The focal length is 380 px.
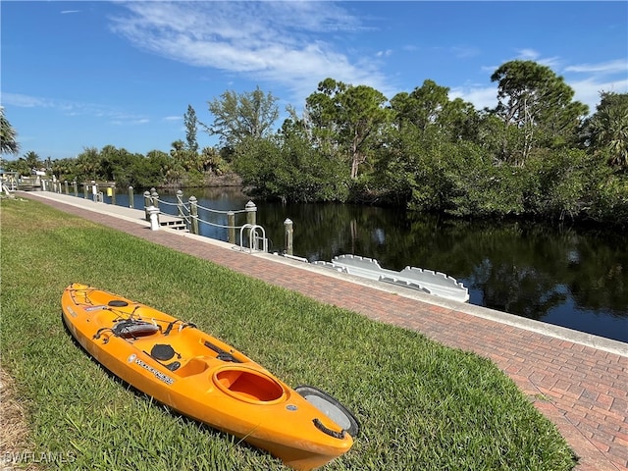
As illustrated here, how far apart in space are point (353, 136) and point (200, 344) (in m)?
34.0

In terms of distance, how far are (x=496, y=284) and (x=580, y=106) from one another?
93.6 feet

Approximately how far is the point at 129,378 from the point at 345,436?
71.5 inches

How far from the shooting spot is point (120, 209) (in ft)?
57.0

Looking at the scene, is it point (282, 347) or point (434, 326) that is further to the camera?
point (434, 326)

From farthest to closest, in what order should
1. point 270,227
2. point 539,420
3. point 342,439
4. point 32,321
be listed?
point 270,227 > point 32,321 > point 539,420 > point 342,439

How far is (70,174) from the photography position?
50188 millimetres

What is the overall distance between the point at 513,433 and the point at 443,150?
23.8 m

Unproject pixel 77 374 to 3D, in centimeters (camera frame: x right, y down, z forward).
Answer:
(-203, 119, 326)

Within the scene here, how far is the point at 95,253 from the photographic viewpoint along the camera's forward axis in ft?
24.8

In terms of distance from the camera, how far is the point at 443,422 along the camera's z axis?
109 inches

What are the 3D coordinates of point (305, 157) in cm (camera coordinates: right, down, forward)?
(-69, -645, 3145)

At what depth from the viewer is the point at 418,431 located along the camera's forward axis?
2686 mm

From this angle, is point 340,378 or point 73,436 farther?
point 340,378

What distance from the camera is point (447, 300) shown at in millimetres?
5625

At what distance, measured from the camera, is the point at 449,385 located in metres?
3.25

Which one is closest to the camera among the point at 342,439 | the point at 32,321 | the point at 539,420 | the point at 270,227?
the point at 342,439

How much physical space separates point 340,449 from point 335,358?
4.95ft

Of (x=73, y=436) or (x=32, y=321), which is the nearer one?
(x=73, y=436)

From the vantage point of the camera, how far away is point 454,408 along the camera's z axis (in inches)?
116

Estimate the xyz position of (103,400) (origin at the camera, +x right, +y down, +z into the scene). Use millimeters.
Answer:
(-1628, 1279, 2939)

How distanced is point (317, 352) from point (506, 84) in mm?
33684

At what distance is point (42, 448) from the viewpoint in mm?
2430
